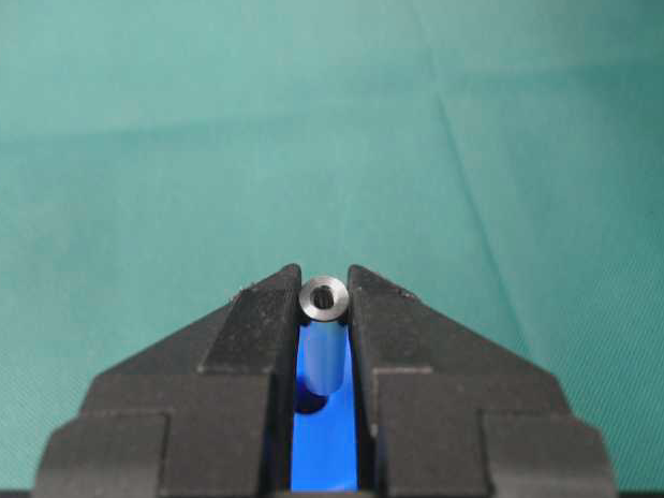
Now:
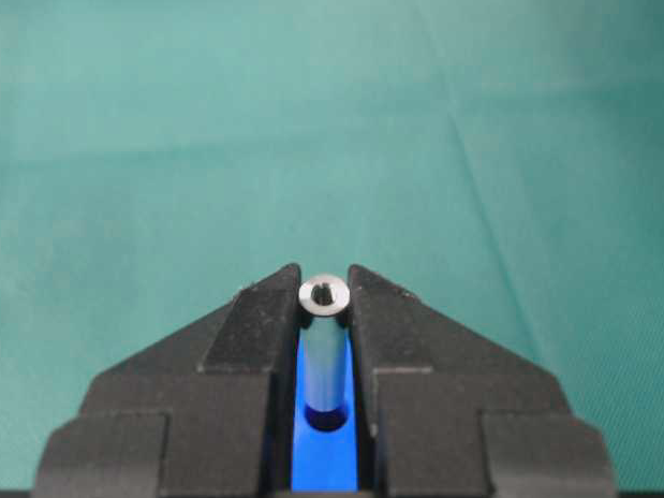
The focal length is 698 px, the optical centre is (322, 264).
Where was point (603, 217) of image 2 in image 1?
[590, 199]
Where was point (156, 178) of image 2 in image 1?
[138, 160]
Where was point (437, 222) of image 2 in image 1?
[422, 205]
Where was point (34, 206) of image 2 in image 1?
[15, 188]
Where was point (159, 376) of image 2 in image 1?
on the gripper
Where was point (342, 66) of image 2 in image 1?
[329, 46]
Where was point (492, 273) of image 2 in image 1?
[478, 256]
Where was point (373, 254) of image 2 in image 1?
[358, 237]
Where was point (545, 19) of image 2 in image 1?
out of view
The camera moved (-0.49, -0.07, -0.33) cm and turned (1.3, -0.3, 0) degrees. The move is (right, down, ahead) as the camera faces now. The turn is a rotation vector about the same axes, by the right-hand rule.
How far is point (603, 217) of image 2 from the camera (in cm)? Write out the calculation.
Match in image 1: (590, 199)
Lens distortion: small
With the camera's turn undone = (590, 199) rotated by (-1.3, 0.3, 0) degrees = (594, 215)
Shift in x = 594 - 603 = -9 px, too small to triangulate
Depth by eye: about 30.3 cm
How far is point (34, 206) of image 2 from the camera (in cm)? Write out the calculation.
Match in image 1: (15, 188)
Lens distortion: small
With the camera's turn undone = (15, 188) rotated by (-1.3, 0.3, 0) degrees = (20, 204)
Shift in x = 20 - 34 = -14 px
Pixels from centre = 20 - 322 = -302 px
Depth = (focal length * move right - pixels from centre * move ahead) / shift = (698 * (-0.49) - (-302) * (-0.33)) / (-14) = (-342.02 - 99.66) / (-14) = -441.68 / (-14) = 31.5 cm
